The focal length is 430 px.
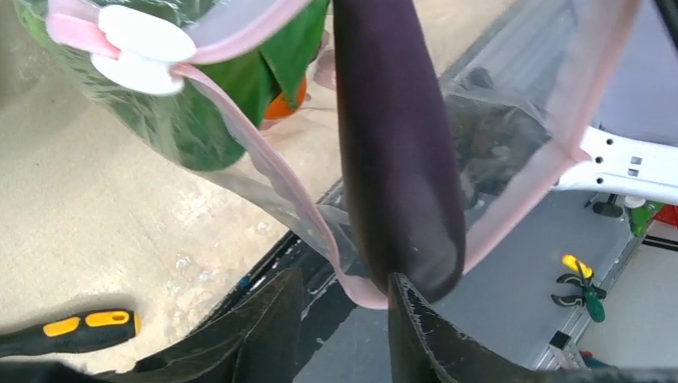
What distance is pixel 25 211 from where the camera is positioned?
315 mm

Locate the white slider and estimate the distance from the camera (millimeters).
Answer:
(140, 47), 79 millimeters

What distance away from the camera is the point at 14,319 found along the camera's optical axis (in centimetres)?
32.3

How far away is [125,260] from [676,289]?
2.638 metres

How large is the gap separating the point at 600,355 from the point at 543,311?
1929 millimetres

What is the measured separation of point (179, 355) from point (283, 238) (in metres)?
0.351

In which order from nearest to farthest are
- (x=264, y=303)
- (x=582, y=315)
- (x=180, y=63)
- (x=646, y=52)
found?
(x=180, y=63) → (x=264, y=303) → (x=646, y=52) → (x=582, y=315)

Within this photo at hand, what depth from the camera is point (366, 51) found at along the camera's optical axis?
179 mm

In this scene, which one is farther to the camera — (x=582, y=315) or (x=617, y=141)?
(x=582, y=315)

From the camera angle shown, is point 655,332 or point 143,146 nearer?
point 143,146

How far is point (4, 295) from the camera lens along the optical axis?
31.7 cm

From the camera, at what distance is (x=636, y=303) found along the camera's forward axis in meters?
2.188

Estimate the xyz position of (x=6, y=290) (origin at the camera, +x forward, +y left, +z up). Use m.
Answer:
(0.317, 0.236, -0.071)

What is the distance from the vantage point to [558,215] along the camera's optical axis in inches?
26.01

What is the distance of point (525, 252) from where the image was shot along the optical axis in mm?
631

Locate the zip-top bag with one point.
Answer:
(511, 130)

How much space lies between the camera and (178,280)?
38.1 centimetres

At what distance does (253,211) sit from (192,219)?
0.178 ft

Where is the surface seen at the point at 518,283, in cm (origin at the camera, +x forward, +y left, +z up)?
(63.8, -27.4, -14.1)

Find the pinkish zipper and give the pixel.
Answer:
(259, 149)

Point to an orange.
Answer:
(287,105)
